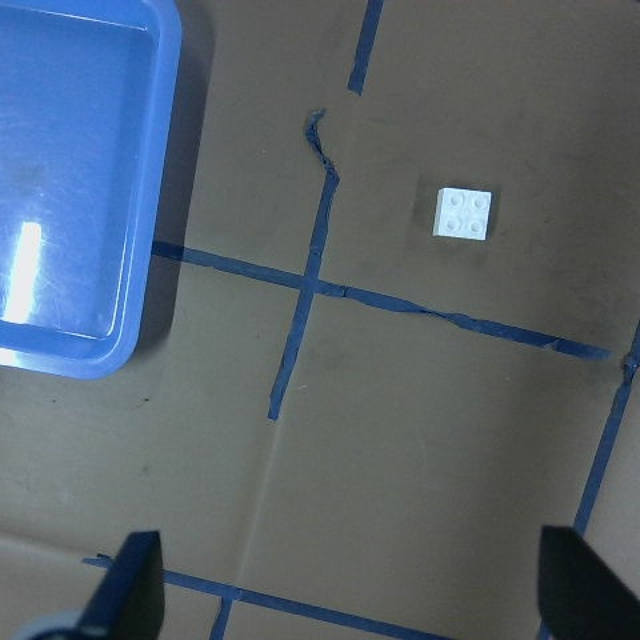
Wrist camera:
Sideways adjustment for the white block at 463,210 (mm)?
right 94 millimeters

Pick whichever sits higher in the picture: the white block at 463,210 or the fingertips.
the white block at 463,210

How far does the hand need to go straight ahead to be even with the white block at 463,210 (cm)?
25.7 centimeters

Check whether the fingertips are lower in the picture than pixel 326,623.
no

